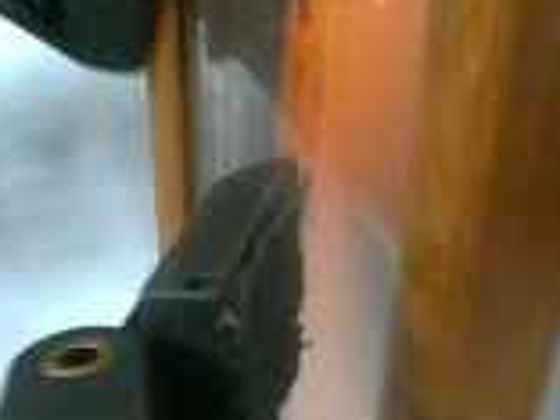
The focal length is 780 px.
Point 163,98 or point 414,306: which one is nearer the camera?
Point 414,306, I think.
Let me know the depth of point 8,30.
41.5 cm.
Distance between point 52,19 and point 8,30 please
Somewhere around 26.3 cm.
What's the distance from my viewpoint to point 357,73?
Looks like 8.5 cm.
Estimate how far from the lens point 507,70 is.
Roughly 7.0 cm from the viewpoint.
